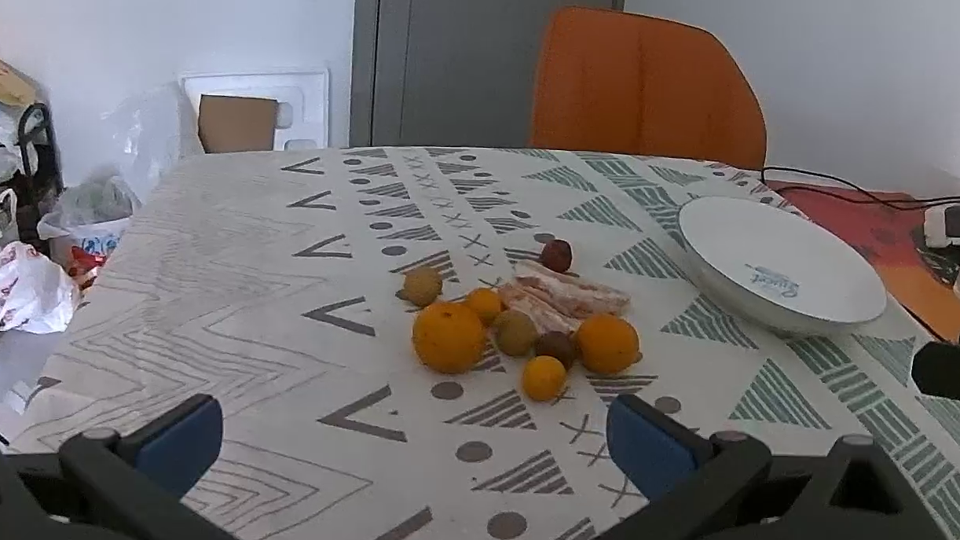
What width must the gripper clear to close on the small orange fruit @ column 447, row 333?
a) 0.184 m
b) 0.087 m
c) 0.041 m
d) 0.019 m
c) 0.041 m
Give me the direct distance from the small orange fruit @ column 447, row 333 to the white plate @ column 761, row 258.
a) 0.205 m
b) 0.124 m
c) 0.339 m
c) 0.339 m
Guess how far the small orange fruit @ column 447, row 333 is from the lens.
a) 0.324 m
b) 1.353 m
c) 0.662 m
a) 0.324 m
